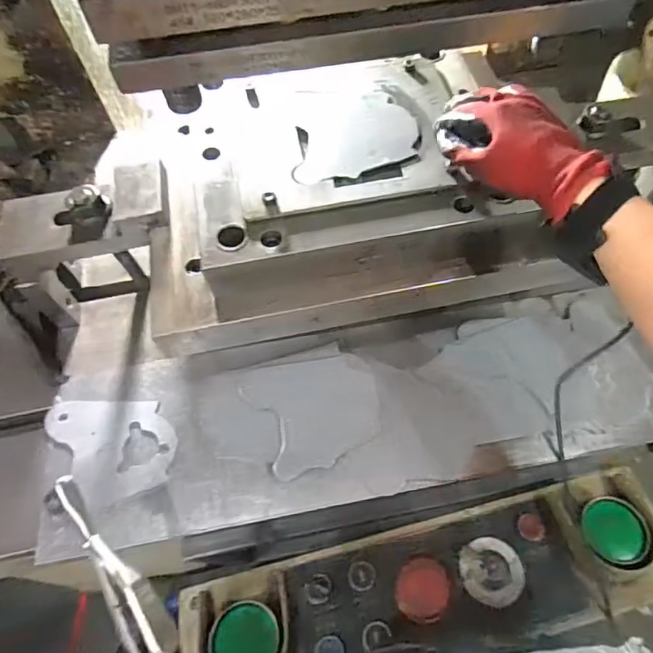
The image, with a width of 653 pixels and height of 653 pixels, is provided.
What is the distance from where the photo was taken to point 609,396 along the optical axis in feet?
1.962

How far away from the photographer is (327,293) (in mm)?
517

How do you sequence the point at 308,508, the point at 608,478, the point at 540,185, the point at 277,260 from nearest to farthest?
the point at 540,185 < the point at 277,260 < the point at 308,508 < the point at 608,478

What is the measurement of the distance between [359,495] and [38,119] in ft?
2.398

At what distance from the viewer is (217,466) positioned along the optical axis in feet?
1.908

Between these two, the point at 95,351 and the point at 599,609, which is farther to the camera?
the point at 95,351

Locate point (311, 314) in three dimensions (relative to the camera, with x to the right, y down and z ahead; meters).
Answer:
(-0.014, -0.013, 0.522)

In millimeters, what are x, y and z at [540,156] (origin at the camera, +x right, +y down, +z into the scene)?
(155, -123, 363)

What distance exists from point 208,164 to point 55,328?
309 millimetres

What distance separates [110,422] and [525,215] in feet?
1.639

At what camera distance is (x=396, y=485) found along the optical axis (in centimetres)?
55.8

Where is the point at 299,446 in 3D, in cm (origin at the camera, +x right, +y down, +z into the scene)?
(-2.8, 12.9, 57.8)

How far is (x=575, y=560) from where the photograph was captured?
592mm

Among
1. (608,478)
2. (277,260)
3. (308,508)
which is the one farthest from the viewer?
(608,478)

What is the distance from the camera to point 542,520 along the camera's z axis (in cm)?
62.0

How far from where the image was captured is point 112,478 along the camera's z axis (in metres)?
0.583

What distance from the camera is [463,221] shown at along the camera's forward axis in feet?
1.593

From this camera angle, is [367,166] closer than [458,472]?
Yes

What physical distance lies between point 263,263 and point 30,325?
0.344 meters

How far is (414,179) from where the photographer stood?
0.497m

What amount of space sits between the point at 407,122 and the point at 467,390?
30.1 centimetres

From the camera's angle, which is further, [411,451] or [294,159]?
[411,451]

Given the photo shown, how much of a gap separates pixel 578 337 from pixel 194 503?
0.478 meters
